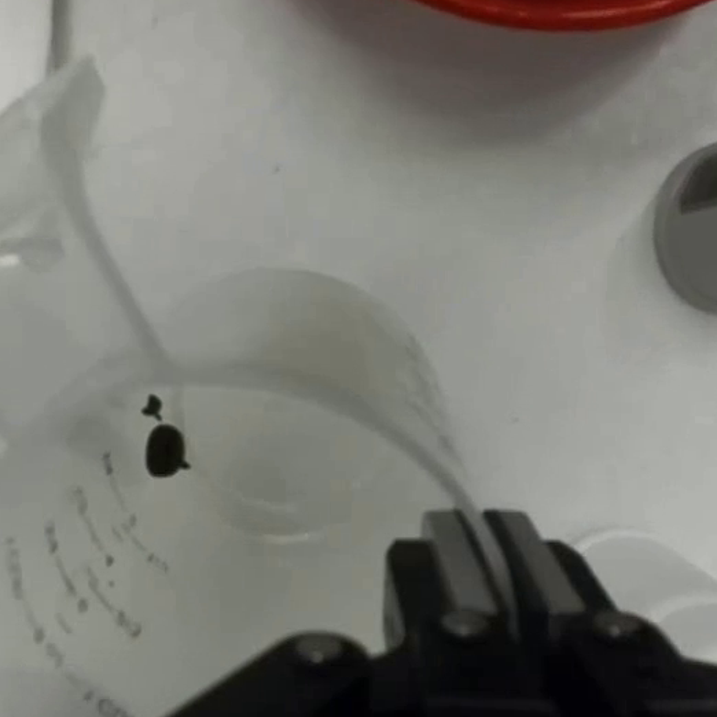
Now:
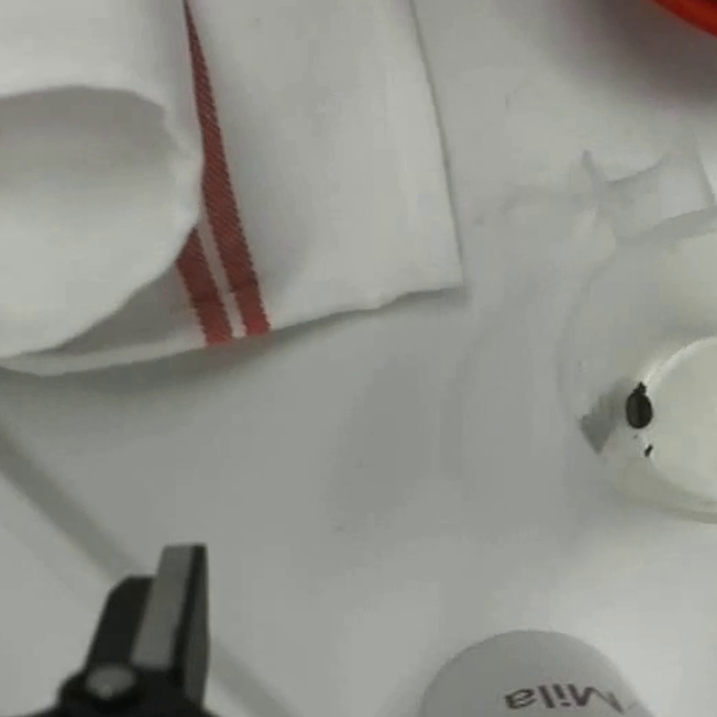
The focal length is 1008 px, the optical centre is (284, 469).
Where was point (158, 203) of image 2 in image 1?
out of view
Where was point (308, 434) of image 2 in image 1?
out of view
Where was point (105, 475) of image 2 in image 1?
out of view
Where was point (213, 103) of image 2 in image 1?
out of view
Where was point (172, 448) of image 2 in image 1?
out of view
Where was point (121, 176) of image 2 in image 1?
out of view
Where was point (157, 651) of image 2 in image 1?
on the gripper
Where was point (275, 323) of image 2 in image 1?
out of view
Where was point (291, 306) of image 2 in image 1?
out of view
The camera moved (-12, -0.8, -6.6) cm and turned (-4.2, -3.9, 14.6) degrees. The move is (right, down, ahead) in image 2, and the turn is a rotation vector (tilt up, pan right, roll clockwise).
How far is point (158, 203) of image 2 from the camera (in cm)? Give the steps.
Same point in image 1: out of view, so can't triangulate
Depth by eye ~ 27.0 cm
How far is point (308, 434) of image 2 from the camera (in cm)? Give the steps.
Same point in image 1: out of view, so can't triangulate
Depth by eye ~ 35.0 cm
